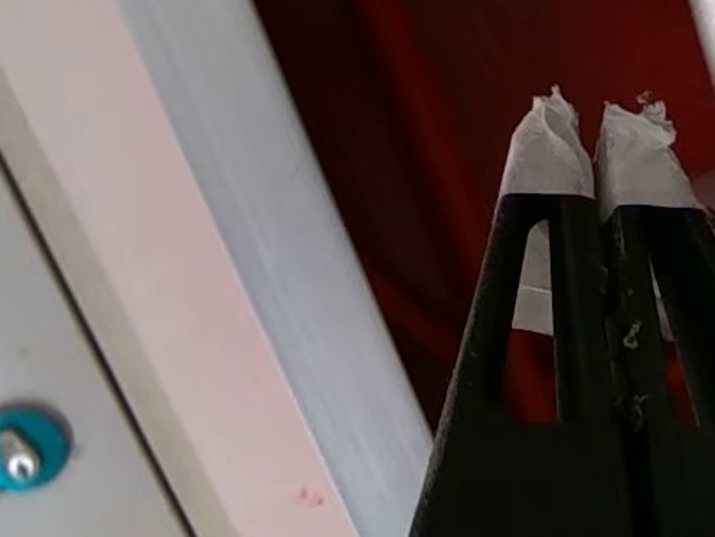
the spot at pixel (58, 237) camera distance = 0.495m
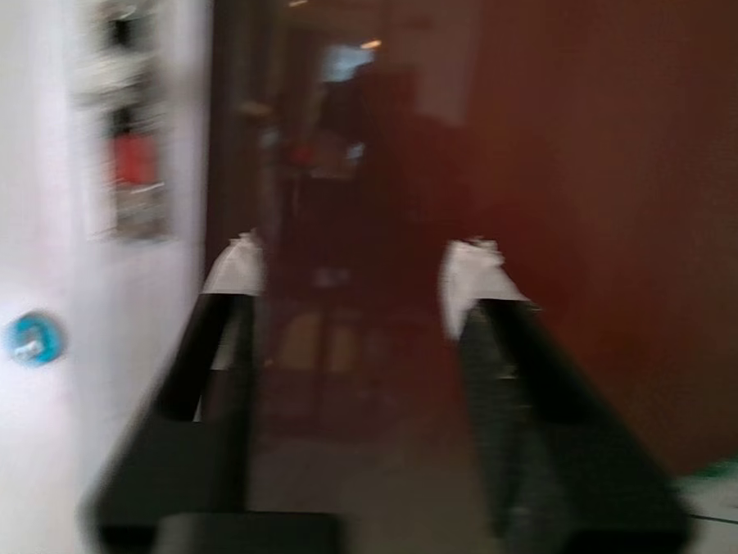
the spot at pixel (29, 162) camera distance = 0.399m
